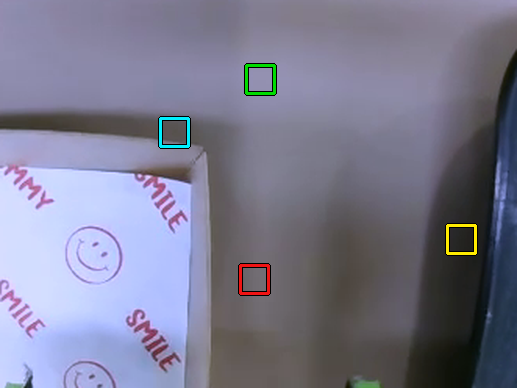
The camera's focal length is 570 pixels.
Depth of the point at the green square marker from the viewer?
It's roughly 156 mm from the lens.
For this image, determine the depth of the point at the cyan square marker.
Around 159 mm.
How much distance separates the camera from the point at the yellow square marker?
Roughly 161 mm.
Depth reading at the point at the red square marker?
Looks like 163 mm.
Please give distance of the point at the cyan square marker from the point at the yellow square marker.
Just about 89 mm.
